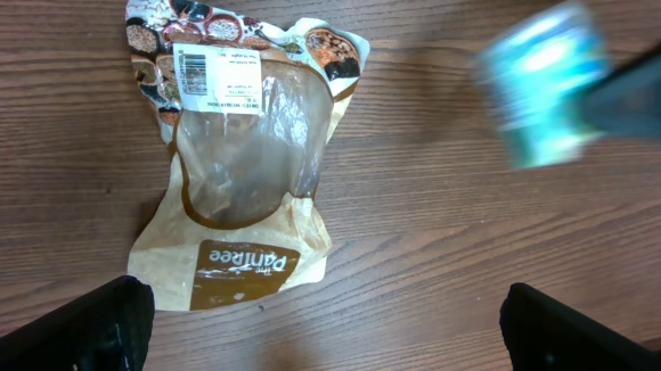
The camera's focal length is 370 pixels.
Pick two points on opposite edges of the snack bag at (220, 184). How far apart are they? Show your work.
Actual size ≈ 20.8 cm
Edge pixels: (200, 309), (249, 17)
Apparent size = √((249 - 200)² + (309 - 17)²) = 296 px
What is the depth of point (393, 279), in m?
0.344
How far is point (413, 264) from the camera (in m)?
0.344
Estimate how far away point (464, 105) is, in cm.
31.3
